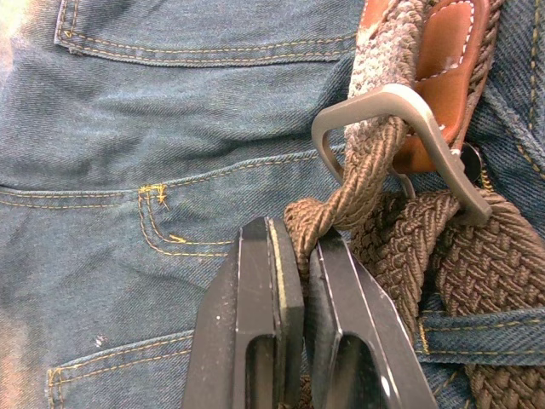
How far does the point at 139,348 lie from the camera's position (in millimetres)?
167

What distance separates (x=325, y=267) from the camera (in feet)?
0.230

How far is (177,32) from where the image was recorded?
7.34 inches

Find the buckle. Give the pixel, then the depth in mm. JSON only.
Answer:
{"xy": [400, 128], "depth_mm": 78}

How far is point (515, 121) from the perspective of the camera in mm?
92

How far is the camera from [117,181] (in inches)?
7.14

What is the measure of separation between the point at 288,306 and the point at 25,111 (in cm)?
19.6

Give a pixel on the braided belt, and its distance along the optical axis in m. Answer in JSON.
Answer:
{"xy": [400, 231], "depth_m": 0.092}

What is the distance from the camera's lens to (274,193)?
148 mm

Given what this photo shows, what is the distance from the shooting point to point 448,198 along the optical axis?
0.088 metres

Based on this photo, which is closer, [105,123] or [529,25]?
[529,25]

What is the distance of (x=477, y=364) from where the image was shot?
9.1 cm

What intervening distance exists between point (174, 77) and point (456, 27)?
138 millimetres

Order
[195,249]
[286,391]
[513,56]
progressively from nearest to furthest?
[286,391] < [513,56] < [195,249]

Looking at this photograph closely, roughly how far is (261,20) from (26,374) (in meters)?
0.232

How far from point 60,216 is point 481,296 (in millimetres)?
204

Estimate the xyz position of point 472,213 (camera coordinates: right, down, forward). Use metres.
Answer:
(0.054, 0.002, 0.089)

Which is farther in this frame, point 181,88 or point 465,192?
point 181,88

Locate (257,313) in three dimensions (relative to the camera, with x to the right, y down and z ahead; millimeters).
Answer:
(-2, 20, 62)
